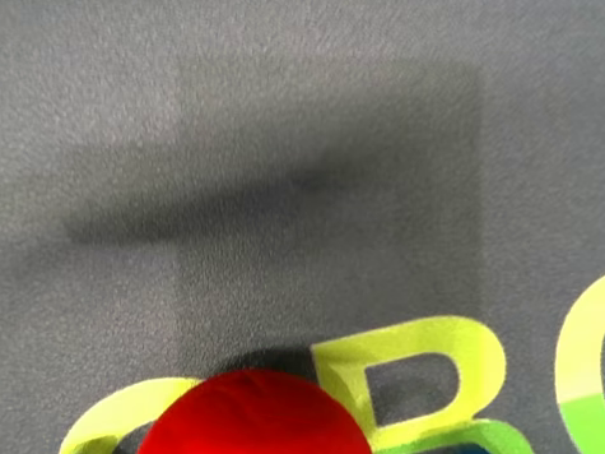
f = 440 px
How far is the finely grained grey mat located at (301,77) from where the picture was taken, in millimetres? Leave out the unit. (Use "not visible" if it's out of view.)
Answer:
102
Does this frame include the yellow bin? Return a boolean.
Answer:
false
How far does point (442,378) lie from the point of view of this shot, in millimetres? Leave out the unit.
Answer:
99
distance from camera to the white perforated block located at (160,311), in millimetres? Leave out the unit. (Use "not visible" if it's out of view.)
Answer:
not visible
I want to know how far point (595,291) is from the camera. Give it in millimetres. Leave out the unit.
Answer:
101
